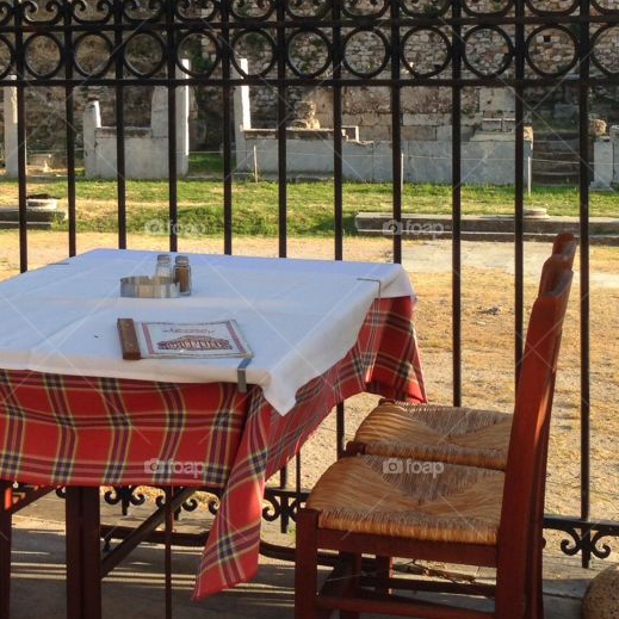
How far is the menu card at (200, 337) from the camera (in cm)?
258.0
